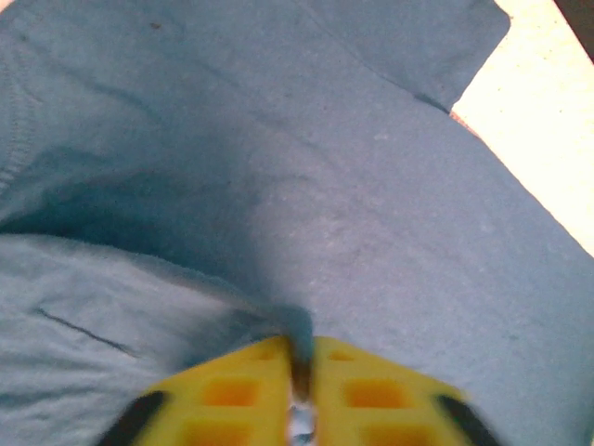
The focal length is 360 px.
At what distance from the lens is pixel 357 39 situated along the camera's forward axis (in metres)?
0.25

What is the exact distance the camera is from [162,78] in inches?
8.01

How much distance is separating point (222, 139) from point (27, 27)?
0.11m

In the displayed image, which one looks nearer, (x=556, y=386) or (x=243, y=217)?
(x=243, y=217)

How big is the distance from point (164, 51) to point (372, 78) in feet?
0.46

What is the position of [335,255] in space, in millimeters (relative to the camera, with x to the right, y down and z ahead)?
(28, 23, 261)

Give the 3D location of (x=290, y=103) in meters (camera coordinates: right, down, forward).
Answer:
(-0.004, -0.077, 0.235)

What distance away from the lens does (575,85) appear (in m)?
0.35

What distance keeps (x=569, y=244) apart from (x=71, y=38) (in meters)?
0.46

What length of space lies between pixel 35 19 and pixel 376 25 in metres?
0.20

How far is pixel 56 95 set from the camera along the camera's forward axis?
0.604ft

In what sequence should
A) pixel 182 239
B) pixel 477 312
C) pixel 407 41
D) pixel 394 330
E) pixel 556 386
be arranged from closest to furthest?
pixel 182 239 → pixel 407 41 → pixel 394 330 → pixel 477 312 → pixel 556 386

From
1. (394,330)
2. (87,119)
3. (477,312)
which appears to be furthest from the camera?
(477,312)

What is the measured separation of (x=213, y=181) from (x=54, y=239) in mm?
91

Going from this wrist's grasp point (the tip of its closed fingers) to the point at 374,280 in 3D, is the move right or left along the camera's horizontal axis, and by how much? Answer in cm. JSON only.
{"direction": "right", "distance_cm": 5.8}

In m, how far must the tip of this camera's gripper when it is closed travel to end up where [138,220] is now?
0.15

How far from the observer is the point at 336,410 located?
58 mm

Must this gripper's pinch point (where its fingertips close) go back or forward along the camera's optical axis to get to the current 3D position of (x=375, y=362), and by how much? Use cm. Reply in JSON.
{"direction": "back", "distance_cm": 1.9}

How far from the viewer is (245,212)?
9.10 inches

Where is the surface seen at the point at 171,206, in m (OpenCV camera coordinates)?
(-0.074, -0.009, 0.213)

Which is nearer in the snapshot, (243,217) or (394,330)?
(243,217)

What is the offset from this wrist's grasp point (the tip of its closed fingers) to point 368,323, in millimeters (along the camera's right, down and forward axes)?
(54, 44, 186)

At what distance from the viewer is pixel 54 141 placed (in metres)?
0.19

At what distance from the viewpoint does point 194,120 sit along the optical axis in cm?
21.3

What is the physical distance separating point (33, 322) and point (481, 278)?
1.105 ft

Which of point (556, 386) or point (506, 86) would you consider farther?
point (556, 386)

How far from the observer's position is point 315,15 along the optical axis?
23.5 cm
